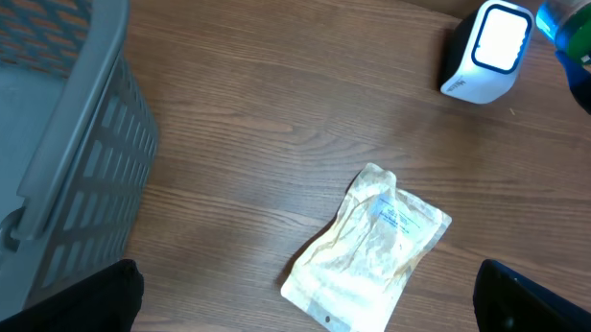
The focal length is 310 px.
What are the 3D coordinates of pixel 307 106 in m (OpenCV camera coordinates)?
(0.018, -0.088, 0.464)

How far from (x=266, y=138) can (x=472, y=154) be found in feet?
1.074

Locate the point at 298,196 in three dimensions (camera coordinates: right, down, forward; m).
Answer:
(0.005, 0.043, 0.443)

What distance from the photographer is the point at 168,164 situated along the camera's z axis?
42.3 cm

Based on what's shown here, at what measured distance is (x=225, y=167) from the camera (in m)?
0.434

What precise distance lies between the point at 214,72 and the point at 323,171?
0.701 ft

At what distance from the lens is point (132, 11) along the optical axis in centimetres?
44.5

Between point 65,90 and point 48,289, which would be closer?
point 65,90

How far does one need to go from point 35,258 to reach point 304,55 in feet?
1.347

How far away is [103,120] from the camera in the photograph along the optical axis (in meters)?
0.220

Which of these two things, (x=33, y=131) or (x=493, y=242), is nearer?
(x=33, y=131)

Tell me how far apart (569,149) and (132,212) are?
0.681m

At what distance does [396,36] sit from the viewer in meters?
0.504

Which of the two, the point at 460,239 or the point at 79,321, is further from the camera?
the point at 460,239

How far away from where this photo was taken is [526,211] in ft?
1.621

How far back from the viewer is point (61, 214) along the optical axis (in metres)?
0.194

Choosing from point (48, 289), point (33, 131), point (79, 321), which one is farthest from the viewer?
point (33, 131)

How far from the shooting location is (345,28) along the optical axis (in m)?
0.493

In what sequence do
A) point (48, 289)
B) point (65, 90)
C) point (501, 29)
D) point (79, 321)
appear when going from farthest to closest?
point (501, 29)
point (48, 289)
point (65, 90)
point (79, 321)

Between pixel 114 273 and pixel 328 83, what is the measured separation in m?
0.432

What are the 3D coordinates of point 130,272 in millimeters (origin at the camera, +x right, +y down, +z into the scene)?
(-49, 31, 91)

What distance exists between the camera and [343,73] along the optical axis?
48.1 centimetres

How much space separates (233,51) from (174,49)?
8.5cm
